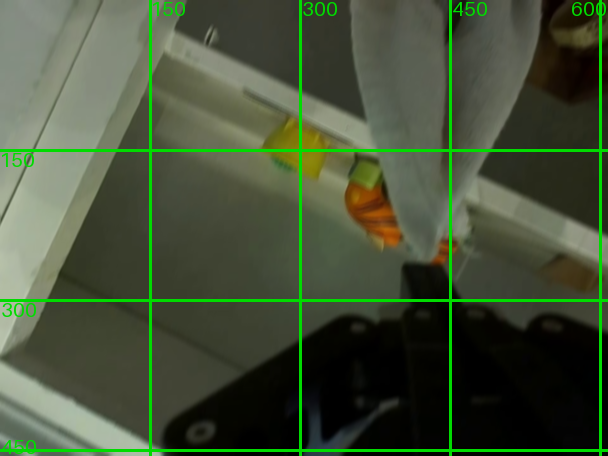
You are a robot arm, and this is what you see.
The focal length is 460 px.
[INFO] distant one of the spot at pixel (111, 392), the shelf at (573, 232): the spot at pixel (111, 392)
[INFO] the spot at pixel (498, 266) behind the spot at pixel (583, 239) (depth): 33.8 cm
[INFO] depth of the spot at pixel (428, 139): 16.5 cm
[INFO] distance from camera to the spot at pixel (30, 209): 38.0 cm
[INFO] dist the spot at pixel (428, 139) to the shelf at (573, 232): 24.5 cm
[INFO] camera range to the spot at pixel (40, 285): 39.2 cm
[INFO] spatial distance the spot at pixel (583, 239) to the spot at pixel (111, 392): 41.5 cm
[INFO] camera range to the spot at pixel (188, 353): 71.8 cm
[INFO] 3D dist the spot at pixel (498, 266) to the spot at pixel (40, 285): 58.3 cm
